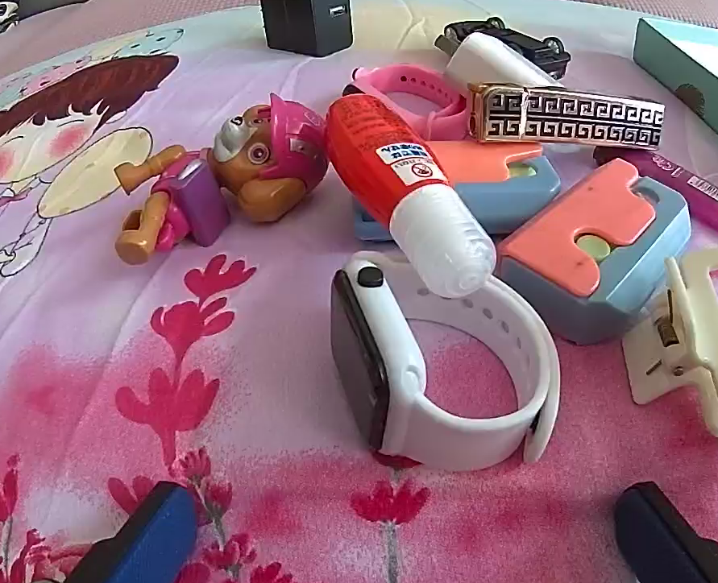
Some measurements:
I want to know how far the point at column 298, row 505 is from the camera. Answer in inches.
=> About 4.0 in from the camera.
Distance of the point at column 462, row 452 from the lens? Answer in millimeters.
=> 98 mm, roughly.
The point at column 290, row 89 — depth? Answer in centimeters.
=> The point at column 290, row 89 sits about 23.9 cm away.
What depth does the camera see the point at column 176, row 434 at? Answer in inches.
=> Around 4.6 in.
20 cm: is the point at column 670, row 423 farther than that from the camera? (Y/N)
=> N
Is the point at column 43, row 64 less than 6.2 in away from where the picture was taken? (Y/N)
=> N
